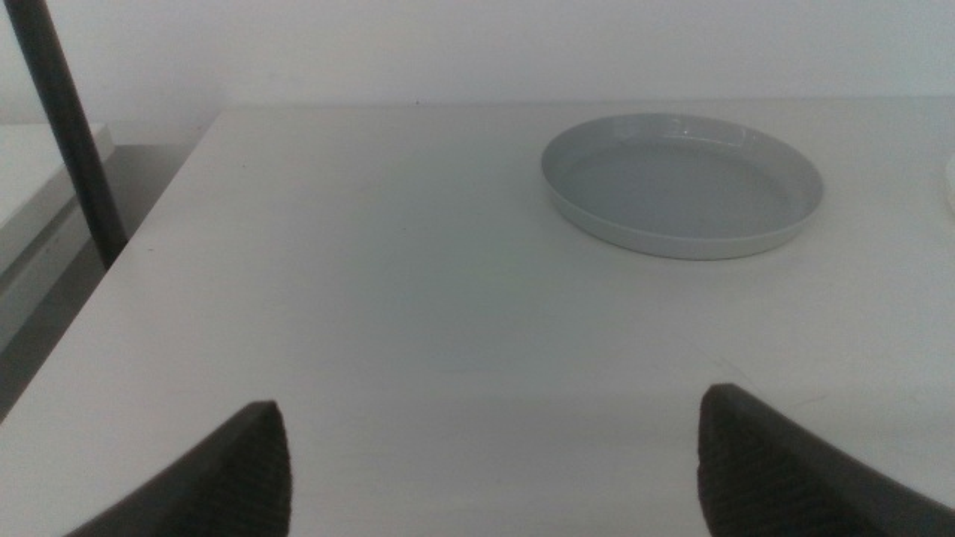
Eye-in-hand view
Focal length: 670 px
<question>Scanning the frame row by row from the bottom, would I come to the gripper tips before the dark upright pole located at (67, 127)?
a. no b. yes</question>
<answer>b</answer>
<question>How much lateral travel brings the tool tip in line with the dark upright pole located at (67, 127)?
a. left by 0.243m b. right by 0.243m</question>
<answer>a</answer>
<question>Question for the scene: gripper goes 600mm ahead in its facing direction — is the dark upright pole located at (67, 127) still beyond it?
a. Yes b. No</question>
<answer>b</answer>
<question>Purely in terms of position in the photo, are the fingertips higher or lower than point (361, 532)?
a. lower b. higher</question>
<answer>b</answer>
